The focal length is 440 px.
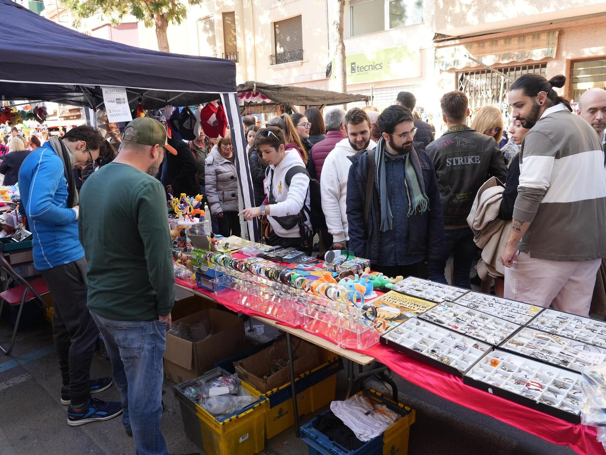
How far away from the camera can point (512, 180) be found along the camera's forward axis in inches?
109

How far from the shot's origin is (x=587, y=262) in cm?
234

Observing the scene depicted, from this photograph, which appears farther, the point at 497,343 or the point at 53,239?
the point at 53,239

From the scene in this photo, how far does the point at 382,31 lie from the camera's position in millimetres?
13043

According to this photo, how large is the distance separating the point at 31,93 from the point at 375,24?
11.0 meters

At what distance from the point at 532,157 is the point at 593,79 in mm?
9357

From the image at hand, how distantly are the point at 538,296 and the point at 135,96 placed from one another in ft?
15.3

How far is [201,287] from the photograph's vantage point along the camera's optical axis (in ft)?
9.61

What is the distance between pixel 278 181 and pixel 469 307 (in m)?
1.80

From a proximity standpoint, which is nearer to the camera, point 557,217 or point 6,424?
point 557,217

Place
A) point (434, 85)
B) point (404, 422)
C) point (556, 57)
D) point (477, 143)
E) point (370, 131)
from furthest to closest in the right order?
point (434, 85) → point (556, 57) → point (370, 131) → point (477, 143) → point (404, 422)

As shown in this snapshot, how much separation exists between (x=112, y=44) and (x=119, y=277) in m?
2.72

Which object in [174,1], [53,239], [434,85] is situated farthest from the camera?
[174,1]

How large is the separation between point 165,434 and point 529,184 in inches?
98.3

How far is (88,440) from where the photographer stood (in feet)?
8.76

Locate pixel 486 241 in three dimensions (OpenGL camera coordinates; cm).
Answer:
(131, -10, -318)

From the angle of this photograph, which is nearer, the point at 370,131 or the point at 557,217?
the point at 557,217

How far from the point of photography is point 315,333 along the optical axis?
2.13 meters

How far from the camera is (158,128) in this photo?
80.6 inches

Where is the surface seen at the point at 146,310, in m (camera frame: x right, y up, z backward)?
(-0.73, -0.39, -2.04)

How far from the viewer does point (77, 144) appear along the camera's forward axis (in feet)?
9.57

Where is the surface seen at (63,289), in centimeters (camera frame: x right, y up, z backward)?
(-153, -40, -280)

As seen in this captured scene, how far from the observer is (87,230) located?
2022mm
